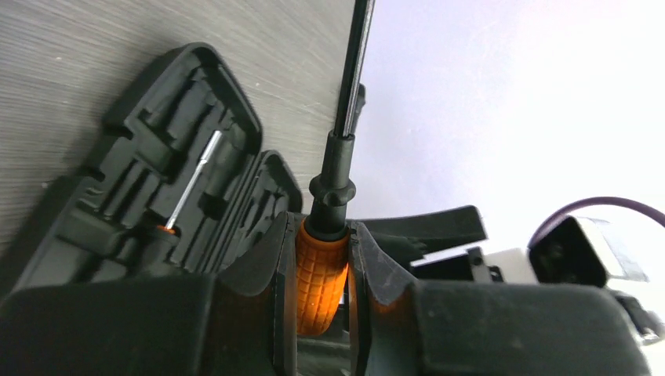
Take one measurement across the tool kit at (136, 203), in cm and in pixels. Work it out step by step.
Actual size ≈ 23.6 cm
Endpoints: (25, 287), (256, 114)
Size in the image = √((256 - 25)² + (287 - 114)²) = 289 px
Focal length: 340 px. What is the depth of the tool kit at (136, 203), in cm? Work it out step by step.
Depth = focal length × actual size / size in the image = 340 × 23.6 / 289 = 27.8 cm
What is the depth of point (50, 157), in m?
0.208
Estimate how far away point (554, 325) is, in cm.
3.2
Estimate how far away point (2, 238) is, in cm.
19.2
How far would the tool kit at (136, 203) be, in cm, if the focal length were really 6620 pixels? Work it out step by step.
Depth = focal length × actual size / size in the image = 6620 × 23.6 / 289 = 540.6 cm
